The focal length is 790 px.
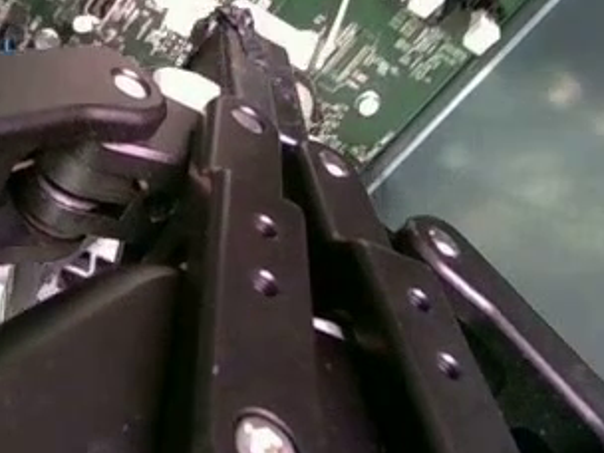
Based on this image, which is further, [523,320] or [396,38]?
[396,38]

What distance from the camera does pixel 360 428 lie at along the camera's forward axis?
8.9 centimetres

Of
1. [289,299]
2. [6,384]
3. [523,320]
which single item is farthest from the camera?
[523,320]

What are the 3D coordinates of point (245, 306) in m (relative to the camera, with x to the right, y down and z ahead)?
(-0.006, 0.008, 0.083)

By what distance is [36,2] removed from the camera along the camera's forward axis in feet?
0.710

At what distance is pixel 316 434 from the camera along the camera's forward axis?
0.242 ft

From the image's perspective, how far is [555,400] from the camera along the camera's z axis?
11.2 cm

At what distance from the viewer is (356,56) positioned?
9.53 inches

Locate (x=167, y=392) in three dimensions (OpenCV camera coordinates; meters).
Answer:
(-0.013, 0.016, 0.077)

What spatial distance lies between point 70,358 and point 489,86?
0.625ft

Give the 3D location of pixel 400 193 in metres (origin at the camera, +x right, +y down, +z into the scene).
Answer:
(0.030, -0.011, 0.254)

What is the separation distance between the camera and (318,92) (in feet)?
0.817

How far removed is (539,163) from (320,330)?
126mm

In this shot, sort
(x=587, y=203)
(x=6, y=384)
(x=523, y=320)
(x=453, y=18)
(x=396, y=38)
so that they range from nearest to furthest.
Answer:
(x=6, y=384) < (x=523, y=320) < (x=587, y=203) < (x=453, y=18) < (x=396, y=38)

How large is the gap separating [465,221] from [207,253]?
0.146 meters

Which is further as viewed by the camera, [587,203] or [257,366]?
[587,203]

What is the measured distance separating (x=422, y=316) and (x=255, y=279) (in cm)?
2.3

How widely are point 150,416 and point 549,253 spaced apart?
0.142 metres

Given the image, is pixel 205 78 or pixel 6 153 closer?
pixel 6 153

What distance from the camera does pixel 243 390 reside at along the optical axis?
0.073m

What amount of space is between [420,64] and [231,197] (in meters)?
0.161

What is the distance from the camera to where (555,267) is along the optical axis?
19.3 centimetres

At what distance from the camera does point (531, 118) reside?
221 mm
